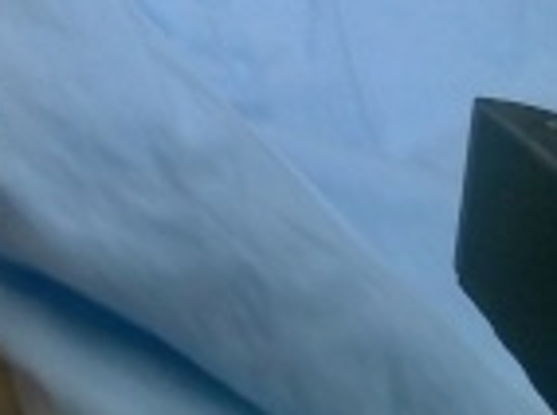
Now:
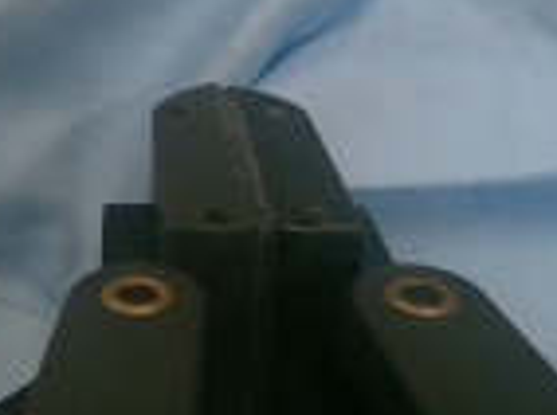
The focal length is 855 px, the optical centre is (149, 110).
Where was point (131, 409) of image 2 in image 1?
on the gripper
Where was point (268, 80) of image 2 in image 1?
[194, 327]
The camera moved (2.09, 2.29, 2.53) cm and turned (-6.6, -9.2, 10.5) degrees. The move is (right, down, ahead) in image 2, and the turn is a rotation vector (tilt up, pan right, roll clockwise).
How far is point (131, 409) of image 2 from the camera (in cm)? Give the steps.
Same point in image 1: it moves with the camera, so can't triangulate
Estimated depth ≈ 5.8 cm
